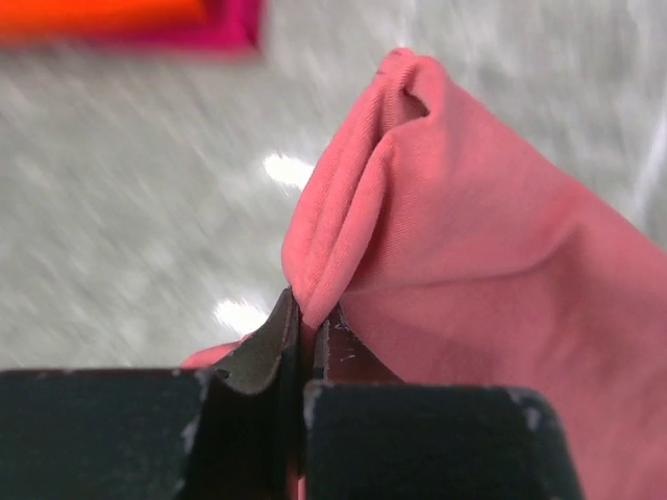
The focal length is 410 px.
is point [625, 66] nearer to camera compared to point [315, 219]
Write 1 for yes and 0 for no.
0
How far would I have to move to get from point [379, 259] to point [624, 361] in a straight line?
11.9cm
Estimate depth: point [514, 319].
16.3cm
please estimate depth for point [624, 361]
16.6cm
Would you say point [556, 374] sits under 27cm away from the camera? Write 1 for yes and 0 for no.
1
Please report the distance between the lens and point [464, 259].
14.4cm
How far away from the viewer does point [379, 259] sit?
13.2cm
how far apart point [464, 259] and point [315, 219]
5.6cm
